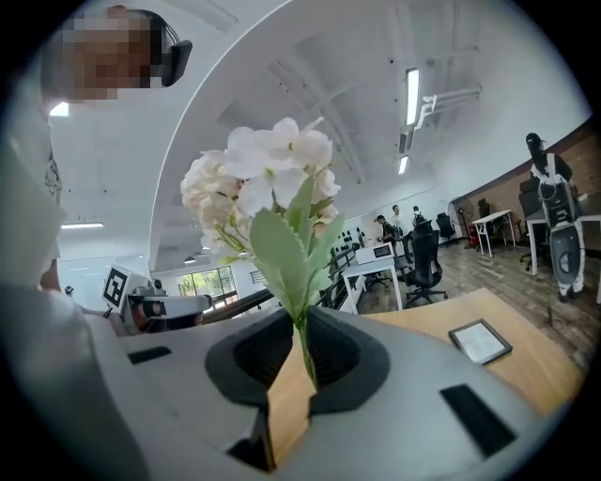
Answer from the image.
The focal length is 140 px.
Let me know whether the surface at (x=174, y=257) is farther from the camera than 3m. (Y/N) Answer: Y
Depth estimate for the surface at (x=358, y=291), please. Answer: 2.75m
What's farther from the viewpoint: the surface at (x=348, y=304) or the surface at (x=181, y=248)? Answer: The surface at (x=181, y=248)
Estimate the distance from the camera to the surface at (x=178, y=318). Answer: 0.17m
Depth of the surface at (x=392, y=127) from the viewer? Answer: 2.47m
What's the range from the camera to the surface at (x=225, y=143)? Answer: 2.18m
